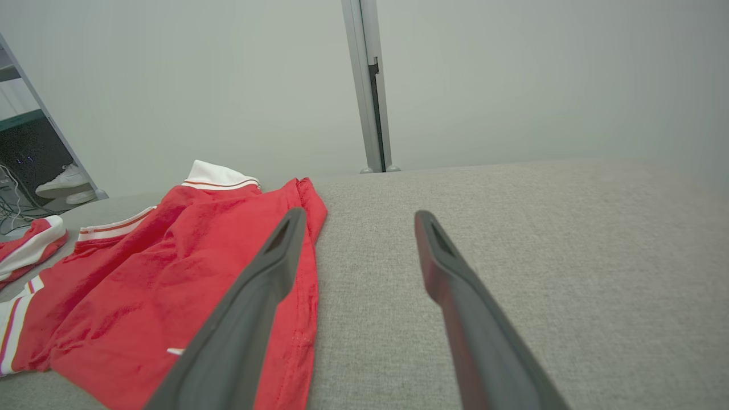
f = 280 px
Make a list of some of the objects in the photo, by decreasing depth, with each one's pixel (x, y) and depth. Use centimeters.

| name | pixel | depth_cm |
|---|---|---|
| white sneaker | [81, 197] | 137.4 |
| white sneaker | [71, 181] | 136.2 |
| red jacket | [111, 317] | 22.0 |

